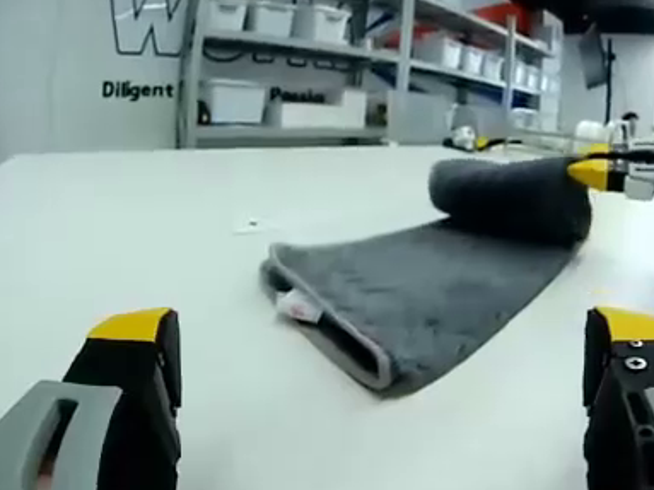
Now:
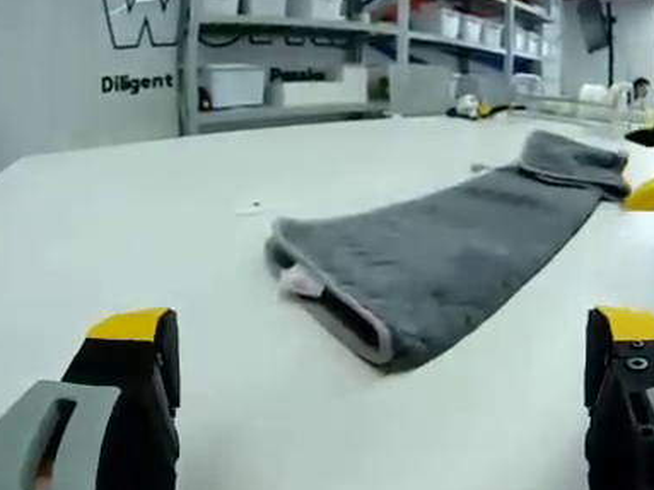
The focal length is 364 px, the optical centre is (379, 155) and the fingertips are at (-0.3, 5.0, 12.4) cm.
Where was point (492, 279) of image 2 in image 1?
[485, 309]
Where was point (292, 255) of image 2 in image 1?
[289, 279]
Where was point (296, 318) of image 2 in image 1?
[293, 342]
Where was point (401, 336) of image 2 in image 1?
[399, 362]
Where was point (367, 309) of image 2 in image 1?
[365, 335]
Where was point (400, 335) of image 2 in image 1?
[398, 361]
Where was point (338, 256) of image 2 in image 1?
[335, 282]
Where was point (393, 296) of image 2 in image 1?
[389, 323]
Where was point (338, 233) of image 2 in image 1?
[334, 259]
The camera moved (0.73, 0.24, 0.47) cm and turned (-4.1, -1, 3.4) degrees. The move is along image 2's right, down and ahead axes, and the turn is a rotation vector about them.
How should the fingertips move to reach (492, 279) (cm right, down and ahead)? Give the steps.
Same point in image 1: (485, 309)
Lens distortion: too large to triangulate
Depth: about 23.4 cm
Right of the camera: about 7.8 cm
Down from the camera: about 8.6 cm
From the fingertips = (right, down, depth) - fingertips = (7.8, 8.6, 23.4) - (-0.3, 5.0, 12.4) = (8.1, 3.6, 11.0) cm
Would the fingertips close on that exact spot? no
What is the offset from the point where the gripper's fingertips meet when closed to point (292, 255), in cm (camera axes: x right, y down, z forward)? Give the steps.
Same point in image 1: (289, 279)
Lens distortion: too large to triangulate
Depth: about 23.4 cm
Right of the camera: about -5.9 cm
Down from the camera: about 6.7 cm
From the fingertips = (right, down, depth) - fingertips = (-5.9, 6.7, 23.4) - (-0.3, 5.0, 12.4) = (-5.6, 1.7, 11.0) cm
Would the fingertips close on that exact spot? no
